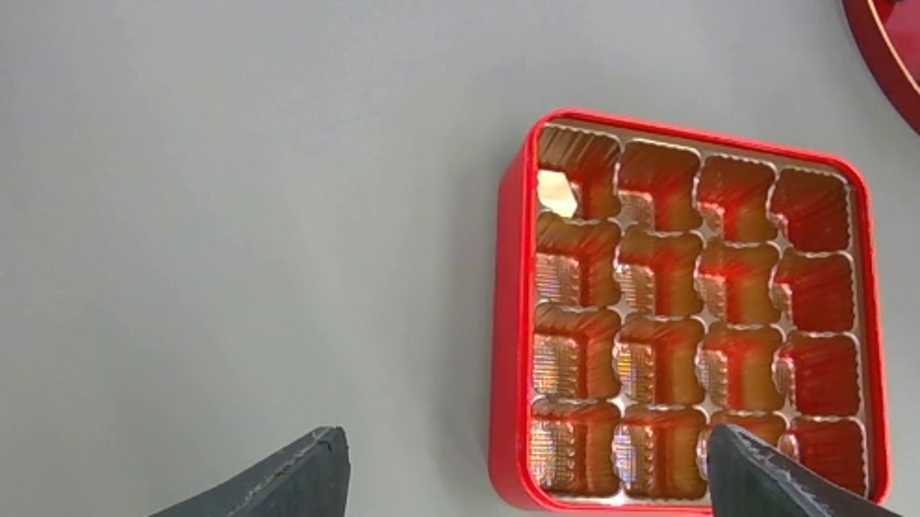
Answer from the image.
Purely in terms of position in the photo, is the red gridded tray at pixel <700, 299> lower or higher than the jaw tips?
higher
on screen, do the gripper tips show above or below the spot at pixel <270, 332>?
below
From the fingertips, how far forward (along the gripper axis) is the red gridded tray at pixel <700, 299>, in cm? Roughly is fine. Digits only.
17
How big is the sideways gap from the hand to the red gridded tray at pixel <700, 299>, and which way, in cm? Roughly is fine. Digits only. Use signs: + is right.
8
